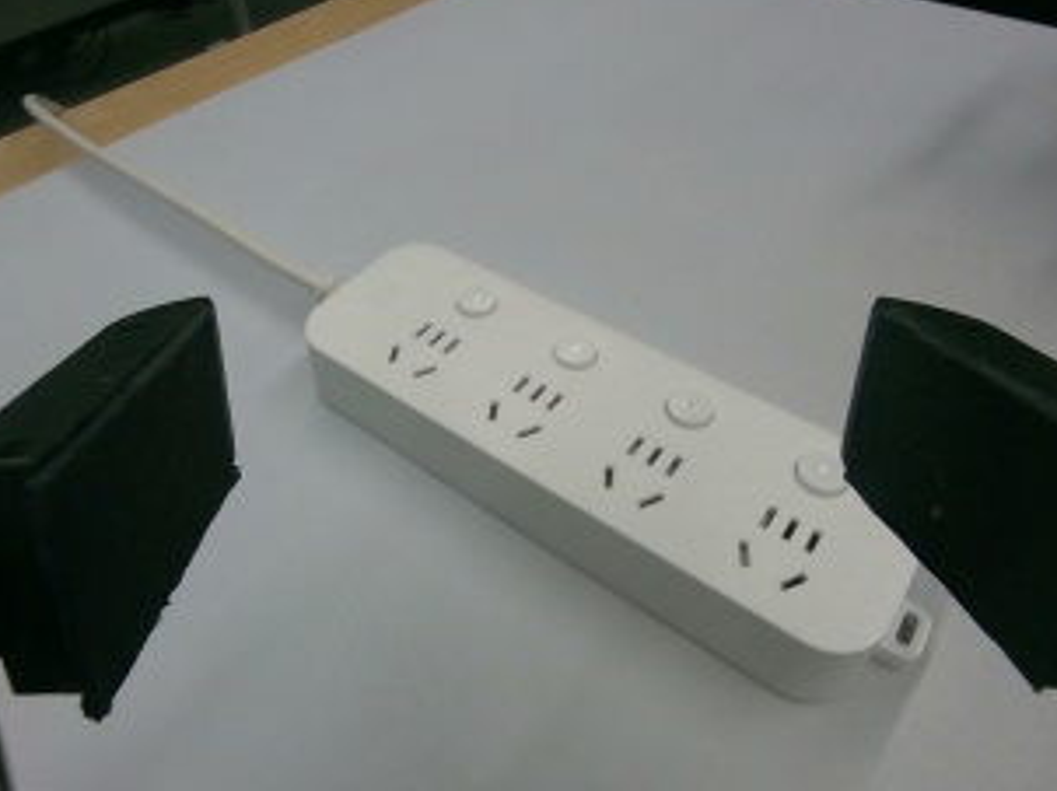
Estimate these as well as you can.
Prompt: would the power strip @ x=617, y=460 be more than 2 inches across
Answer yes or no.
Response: Yes

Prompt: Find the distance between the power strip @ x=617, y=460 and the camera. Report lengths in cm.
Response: About 22.4 centimeters from the camera.

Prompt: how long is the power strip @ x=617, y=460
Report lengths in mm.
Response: 214 millimeters end to end.

